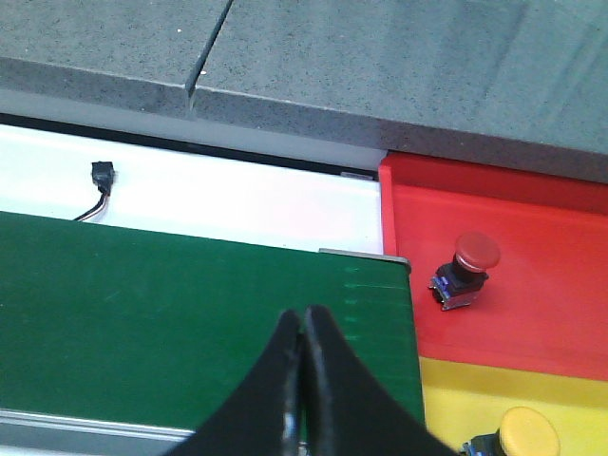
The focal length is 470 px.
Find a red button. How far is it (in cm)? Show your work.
Location: (478, 252)
Opposite edges: (456, 252), (500, 252)
Size in the image = 500 − 456 = 44 px
Real size ≈ 3.6 cm
Distance = focal length × real size / size in the image = 470 × 3.6 / 44 = 38.5 cm
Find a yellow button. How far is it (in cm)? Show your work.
Location: (528, 434)
Opposite edges: (500, 431), (555, 431)
Size in the image = 555 − 500 = 55 px
Real size ≈ 3.6 cm
Distance = focal length × real size / size in the image = 470 × 3.6 / 55 = 30.8 cm
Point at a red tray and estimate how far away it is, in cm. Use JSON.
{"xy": [537, 318], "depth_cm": 45.1}
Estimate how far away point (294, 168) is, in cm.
55.8
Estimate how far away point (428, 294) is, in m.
0.454
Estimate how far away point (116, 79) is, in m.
0.475
